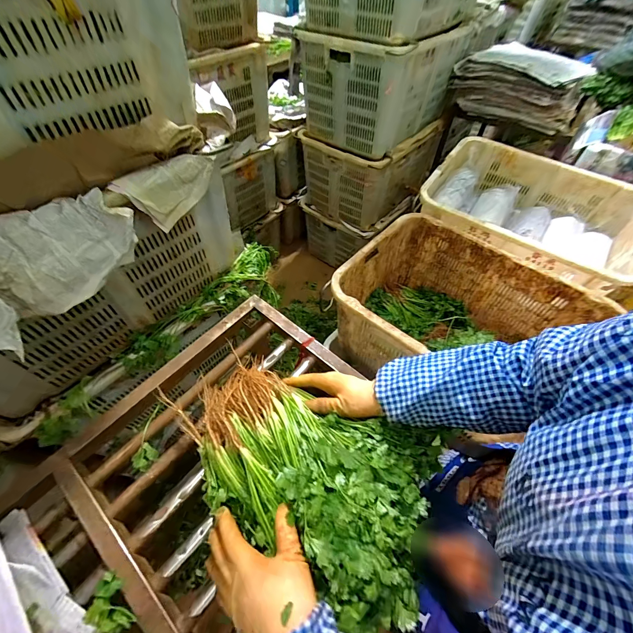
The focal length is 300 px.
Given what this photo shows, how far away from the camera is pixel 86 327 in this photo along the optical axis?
23.01 inches

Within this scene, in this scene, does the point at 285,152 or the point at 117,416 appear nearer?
the point at 117,416

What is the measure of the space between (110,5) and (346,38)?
0.854 meters

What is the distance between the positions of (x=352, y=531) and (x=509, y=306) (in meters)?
0.905

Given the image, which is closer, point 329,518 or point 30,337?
point 329,518

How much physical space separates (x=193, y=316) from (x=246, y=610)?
58.8 centimetres

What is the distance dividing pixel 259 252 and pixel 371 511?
0.707 meters

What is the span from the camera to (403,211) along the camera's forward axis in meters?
1.614

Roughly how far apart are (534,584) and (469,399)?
194 mm

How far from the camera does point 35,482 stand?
43.7cm

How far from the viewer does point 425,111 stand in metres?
1.292

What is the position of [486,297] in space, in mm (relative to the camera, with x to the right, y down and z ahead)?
(572, -65, 1005)

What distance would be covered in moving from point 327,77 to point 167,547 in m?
1.746

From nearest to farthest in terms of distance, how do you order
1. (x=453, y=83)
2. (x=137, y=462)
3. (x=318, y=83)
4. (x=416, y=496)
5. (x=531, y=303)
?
(x=416, y=496), (x=137, y=462), (x=531, y=303), (x=318, y=83), (x=453, y=83)

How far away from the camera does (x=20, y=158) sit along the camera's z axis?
397mm

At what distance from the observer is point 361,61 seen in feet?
3.198

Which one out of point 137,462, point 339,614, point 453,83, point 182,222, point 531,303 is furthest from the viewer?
point 453,83

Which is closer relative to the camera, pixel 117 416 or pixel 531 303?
pixel 117 416

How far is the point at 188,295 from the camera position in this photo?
2.460ft

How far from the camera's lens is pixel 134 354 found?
2.209 feet

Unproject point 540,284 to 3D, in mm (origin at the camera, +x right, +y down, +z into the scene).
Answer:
(649, -93, 864)

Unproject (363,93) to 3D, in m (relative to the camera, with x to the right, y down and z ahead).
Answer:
(0.164, -0.780, 1.043)

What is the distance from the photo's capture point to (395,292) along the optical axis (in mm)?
1174
